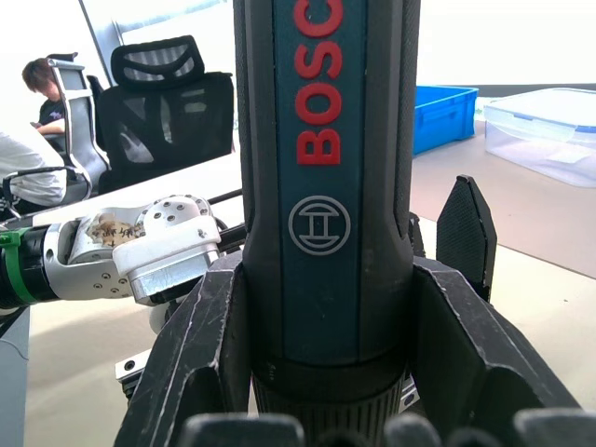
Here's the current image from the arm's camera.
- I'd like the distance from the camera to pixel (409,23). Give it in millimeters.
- 63 mm.
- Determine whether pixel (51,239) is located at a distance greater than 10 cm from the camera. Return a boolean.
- True
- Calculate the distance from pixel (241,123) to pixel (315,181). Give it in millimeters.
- 18 mm.
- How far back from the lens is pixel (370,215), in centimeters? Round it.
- 7 cm.
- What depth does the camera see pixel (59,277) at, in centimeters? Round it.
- 24 cm.
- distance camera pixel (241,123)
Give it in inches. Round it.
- 3 in.
